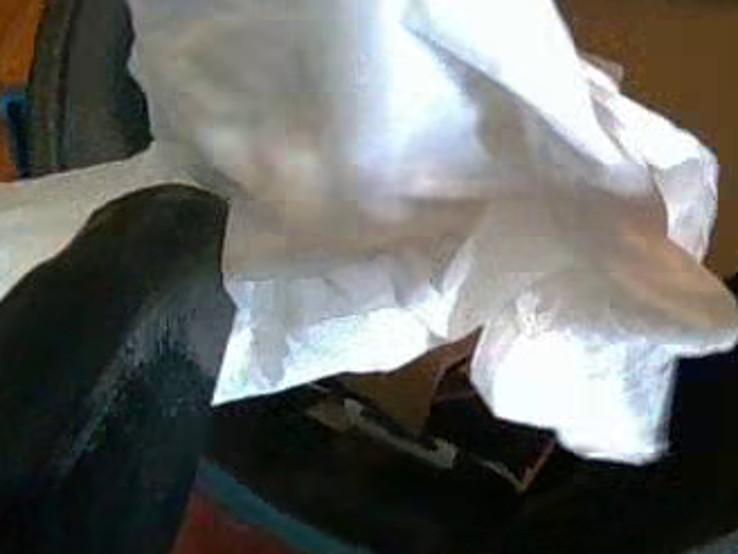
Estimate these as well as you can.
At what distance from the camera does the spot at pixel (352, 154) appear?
0.104 metres

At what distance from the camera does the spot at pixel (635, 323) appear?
0.110 metres

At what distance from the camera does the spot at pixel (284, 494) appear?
0.260 metres

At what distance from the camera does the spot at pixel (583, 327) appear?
0.111 metres

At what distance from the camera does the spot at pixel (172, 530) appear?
0.091 metres

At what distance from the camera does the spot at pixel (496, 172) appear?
0.107 metres

